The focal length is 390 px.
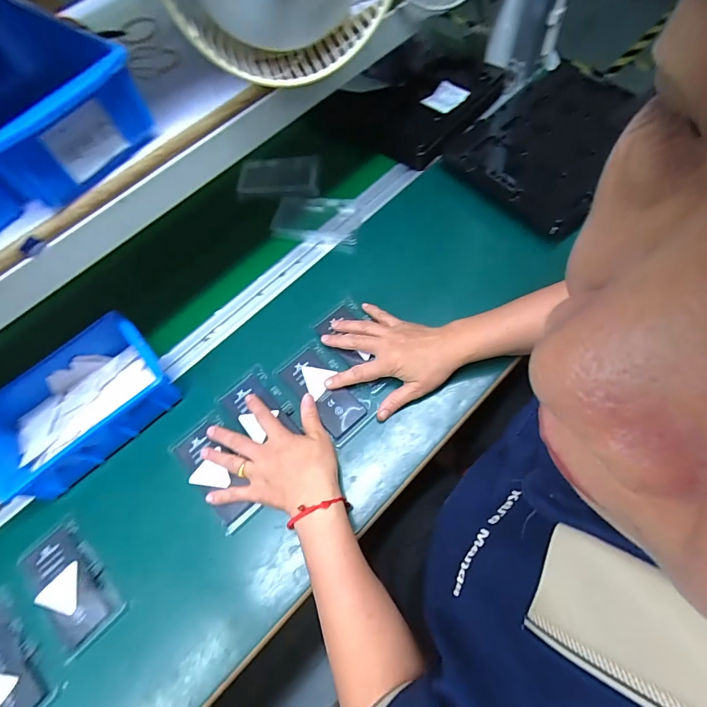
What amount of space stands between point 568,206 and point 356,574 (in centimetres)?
51.3

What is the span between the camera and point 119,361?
1.673 ft

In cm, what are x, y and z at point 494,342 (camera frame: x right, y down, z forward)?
(15.9, -1.3, 44.6)

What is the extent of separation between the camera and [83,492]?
45.4 centimetres

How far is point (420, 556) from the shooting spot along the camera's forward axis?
0.514 meters

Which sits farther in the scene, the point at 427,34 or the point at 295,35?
the point at 427,34

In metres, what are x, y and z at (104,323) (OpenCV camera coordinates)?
(-0.312, -0.038, 0.493)

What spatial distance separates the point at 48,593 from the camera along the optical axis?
0.411 m

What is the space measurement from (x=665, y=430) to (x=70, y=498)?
556 mm

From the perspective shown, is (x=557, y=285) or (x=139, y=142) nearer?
(x=139, y=142)

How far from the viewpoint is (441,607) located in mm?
239

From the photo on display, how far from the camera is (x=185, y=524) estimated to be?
436mm

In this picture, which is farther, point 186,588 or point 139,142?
point 186,588

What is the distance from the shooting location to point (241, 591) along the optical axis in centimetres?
41.2

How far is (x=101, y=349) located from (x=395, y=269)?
401mm

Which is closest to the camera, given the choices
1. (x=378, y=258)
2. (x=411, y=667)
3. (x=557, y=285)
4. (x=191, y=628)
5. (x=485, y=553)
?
(x=485, y=553)

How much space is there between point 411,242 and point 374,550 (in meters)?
0.429

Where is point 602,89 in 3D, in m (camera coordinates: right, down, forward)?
(0.364, -0.385, 0.576)

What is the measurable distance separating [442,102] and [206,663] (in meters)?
0.766

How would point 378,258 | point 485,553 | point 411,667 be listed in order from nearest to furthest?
1. point 485,553
2. point 411,667
3. point 378,258

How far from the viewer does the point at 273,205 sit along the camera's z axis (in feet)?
2.201

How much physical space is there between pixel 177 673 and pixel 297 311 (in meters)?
0.408

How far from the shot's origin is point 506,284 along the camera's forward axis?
54.7 cm
